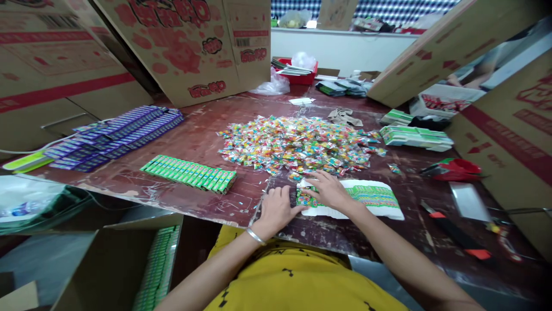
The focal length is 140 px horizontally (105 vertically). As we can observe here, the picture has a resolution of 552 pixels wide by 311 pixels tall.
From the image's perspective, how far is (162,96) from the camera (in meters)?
0.943

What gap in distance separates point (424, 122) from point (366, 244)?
2.721 ft

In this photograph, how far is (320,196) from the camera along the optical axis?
359 millimetres

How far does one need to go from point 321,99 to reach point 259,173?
871mm

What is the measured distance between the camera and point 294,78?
1146 mm

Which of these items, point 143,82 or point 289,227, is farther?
point 143,82

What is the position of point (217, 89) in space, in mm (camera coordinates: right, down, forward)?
(-393, -550, 868)

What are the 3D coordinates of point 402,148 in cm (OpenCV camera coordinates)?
(56.7, -3.4, 62.2)

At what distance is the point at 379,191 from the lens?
43.7 cm

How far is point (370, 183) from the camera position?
46.0cm

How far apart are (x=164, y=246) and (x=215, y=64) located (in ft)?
4.663

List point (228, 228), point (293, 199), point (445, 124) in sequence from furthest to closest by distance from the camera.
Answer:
1. point (445, 124)
2. point (228, 228)
3. point (293, 199)

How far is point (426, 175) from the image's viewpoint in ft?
1.640

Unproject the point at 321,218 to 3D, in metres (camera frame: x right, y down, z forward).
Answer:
(0.117, 0.236, 0.378)

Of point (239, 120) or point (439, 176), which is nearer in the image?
point (439, 176)

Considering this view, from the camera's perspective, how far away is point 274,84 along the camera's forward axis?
41.04 inches

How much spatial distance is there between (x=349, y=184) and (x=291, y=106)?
708 mm

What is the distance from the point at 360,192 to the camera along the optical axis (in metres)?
0.426

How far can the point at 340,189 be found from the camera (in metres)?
0.356

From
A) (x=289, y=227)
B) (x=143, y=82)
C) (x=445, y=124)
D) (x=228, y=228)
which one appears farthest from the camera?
(x=143, y=82)

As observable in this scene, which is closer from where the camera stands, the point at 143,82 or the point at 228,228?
the point at 228,228

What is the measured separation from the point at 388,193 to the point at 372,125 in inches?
20.61

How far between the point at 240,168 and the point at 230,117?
1.484ft
